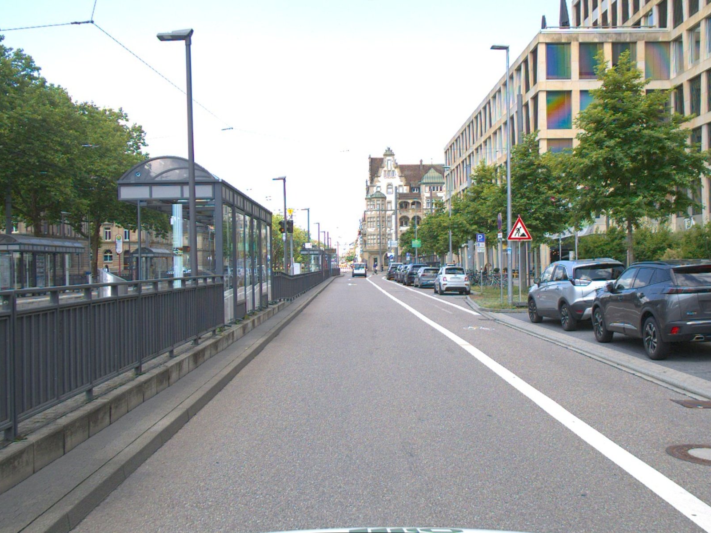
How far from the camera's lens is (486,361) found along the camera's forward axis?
11.6 meters

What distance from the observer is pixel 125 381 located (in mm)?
7135

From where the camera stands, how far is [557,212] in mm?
34899

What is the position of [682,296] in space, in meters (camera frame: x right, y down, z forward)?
(5.15, 0.44, 11.19)

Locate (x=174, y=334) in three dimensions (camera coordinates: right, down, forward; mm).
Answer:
(-2271, 814, 9055)

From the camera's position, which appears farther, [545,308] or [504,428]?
[545,308]

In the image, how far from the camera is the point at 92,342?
20.3 feet

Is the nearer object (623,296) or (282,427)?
(282,427)

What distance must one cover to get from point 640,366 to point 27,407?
29.7 ft

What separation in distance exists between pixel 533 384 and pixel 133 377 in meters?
5.11

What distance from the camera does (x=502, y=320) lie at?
69.0ft

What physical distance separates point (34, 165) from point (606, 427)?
161 feet

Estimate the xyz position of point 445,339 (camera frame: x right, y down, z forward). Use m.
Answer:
(1.91, 1.48, 15.29)

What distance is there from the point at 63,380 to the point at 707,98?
56.4 metres

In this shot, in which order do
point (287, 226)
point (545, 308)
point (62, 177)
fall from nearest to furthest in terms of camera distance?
point (545, 308) → point (287, 226) → point (62, 177)

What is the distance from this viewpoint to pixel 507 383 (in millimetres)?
9487

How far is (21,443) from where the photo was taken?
4.78 meters

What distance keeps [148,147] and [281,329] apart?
6685 centimetres

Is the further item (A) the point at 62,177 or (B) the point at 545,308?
(A) the point at 62,177

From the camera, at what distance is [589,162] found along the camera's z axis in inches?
890

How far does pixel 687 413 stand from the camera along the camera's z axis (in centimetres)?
774

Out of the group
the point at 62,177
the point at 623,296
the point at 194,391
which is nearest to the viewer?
the point at 194,391

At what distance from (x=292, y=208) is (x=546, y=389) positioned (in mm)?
23018
